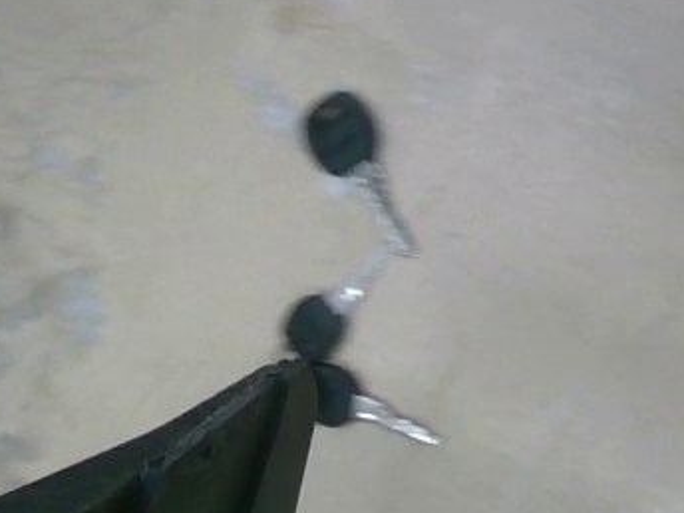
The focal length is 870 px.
Q1. Report the point-to-point distance between the point at column 436, row 0 and the point at column 567, row 2.
[1] 7.5 in
[2] 1.8 in
[3] 15.2 in
[4] 3.7 in
A1. [2]

Q2. Report the point-to-point distance between the point at column 215, row 432 and the point at column 126, row 102.
[1] 10.8 in
[2] 16.8 in
A2. [1]

Q3. Report the point-to-point distance between the point at column 16, row 311 and the point at column 440, row 8.
[1] 8.9 in
[2] 4.6 in
[3] 17.4 in
A3. [1]

Q4. Say the depth of the point at column 440, row 8.
[1] 20.3 in
[2] 11.4 in
[3] 3.6 in
[4] 6.4 in
A4. [2]

Q5. Which one is closer to the lens, the point at column 567, row 2 or the point at column 215, row 432, in this image?
[1] the point at column 567, row 2
[2] the point at column 215, row 432
A5. [2]

